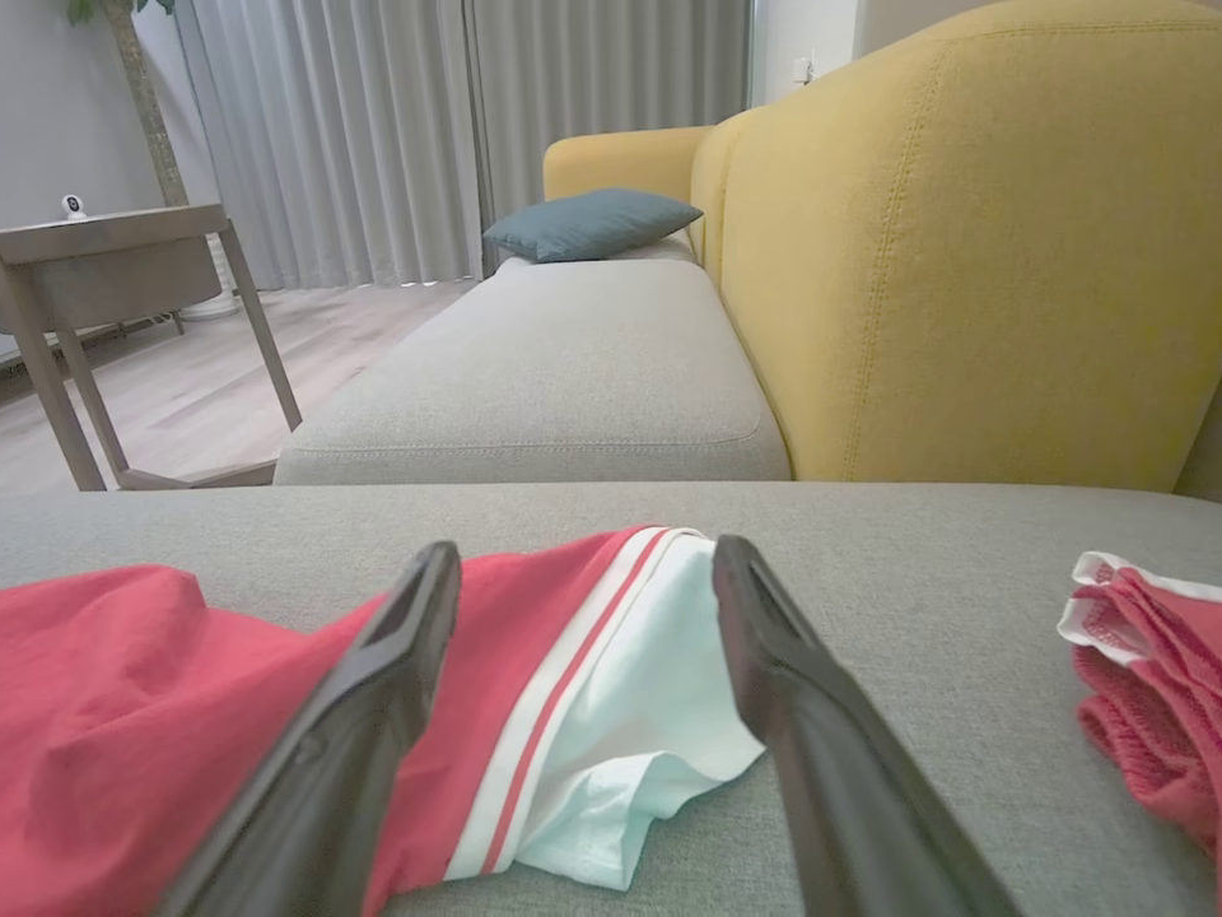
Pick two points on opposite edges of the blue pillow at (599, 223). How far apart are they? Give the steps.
Actual span ≈ 53.2 cm
Opposite edges: (499, 246), (688, 204)
Apparent span = √((688 - 499)² + (246 - 204)²) = 194 px
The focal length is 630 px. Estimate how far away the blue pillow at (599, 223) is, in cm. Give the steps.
Distance = focal length × actual span / apparent span = 630 × 53.2 / 194 = 172.8 cm
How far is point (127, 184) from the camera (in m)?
2.933
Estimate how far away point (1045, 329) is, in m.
0.462
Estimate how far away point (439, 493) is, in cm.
45.8
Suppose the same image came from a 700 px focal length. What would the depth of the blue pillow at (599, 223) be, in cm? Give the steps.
Distance = focal length × actual span / apparent span = 700 × 53.2 / 194 = 192.0 cm
